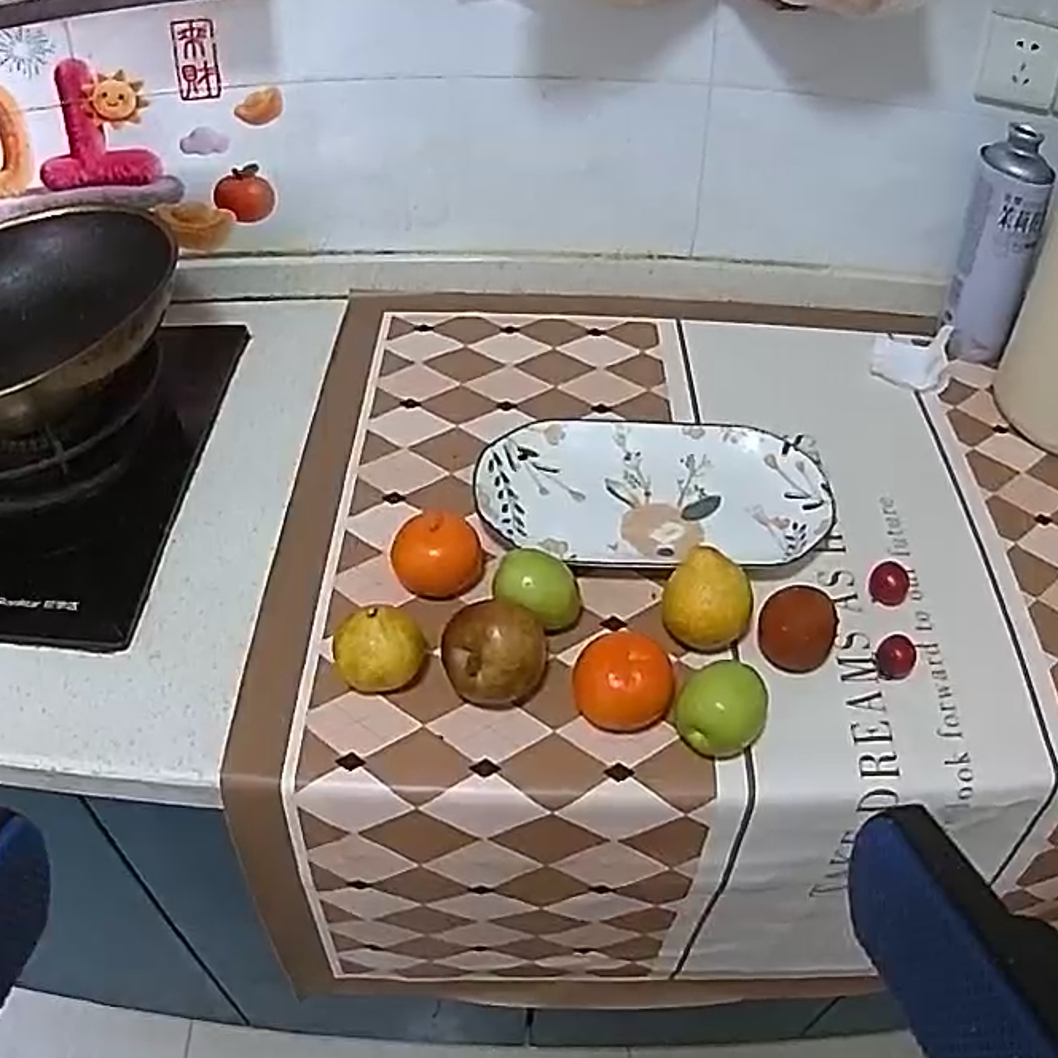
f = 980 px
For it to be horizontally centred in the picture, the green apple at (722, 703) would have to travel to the left.
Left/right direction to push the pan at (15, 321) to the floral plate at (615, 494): right.
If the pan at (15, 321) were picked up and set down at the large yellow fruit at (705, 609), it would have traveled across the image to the right.
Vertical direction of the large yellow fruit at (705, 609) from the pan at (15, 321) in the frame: down
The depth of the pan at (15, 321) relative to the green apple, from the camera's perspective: farther.
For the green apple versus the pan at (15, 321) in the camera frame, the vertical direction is down.
